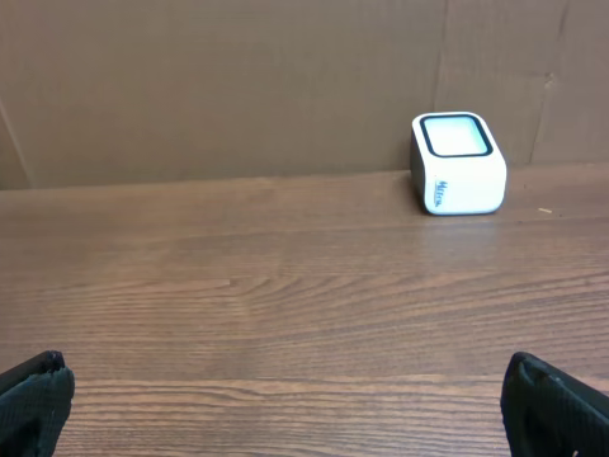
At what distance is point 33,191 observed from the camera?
2.026 ft

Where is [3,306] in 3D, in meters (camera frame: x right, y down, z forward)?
(-0.294, 0.076, 0.376)

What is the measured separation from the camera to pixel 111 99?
0.58m

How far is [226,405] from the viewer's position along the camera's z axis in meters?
0.28

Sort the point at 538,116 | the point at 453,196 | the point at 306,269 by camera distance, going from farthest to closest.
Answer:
1. the point at 538,116
2. the point at 453,196
3. the point at 306,269

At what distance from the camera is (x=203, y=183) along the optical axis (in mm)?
612

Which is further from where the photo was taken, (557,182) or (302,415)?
(557,182)

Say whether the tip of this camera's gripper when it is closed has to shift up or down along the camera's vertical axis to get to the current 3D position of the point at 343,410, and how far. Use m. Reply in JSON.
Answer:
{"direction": "down", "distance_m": 0.088}

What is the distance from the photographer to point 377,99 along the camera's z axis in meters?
0.58

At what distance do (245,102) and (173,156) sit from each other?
14.5 centimetres

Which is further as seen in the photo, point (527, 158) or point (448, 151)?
point (527, 158)

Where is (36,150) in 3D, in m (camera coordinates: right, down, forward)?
(-0.433, -0.126, 0.629)

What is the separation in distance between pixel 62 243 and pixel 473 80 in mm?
569

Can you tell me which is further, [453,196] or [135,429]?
[453,196]

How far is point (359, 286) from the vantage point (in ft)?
1.28

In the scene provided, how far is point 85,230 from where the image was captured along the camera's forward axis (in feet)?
1.64

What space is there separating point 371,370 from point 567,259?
24.4 centimetres

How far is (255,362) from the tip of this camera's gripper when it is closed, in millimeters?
230

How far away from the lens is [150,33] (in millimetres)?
540

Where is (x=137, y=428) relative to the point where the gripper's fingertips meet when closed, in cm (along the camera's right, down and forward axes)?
(-10.3, 9.9, 17.0)

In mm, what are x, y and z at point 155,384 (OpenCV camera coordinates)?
(-111, 115, 296)

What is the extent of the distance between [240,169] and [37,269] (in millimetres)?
316

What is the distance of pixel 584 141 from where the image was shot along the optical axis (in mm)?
610

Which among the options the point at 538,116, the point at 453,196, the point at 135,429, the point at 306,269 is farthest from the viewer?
the point at 538,116

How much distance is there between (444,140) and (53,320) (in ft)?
1.52

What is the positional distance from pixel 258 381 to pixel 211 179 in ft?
1.29

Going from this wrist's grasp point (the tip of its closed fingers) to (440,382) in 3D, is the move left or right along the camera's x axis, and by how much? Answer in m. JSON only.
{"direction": "right", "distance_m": 0.103}
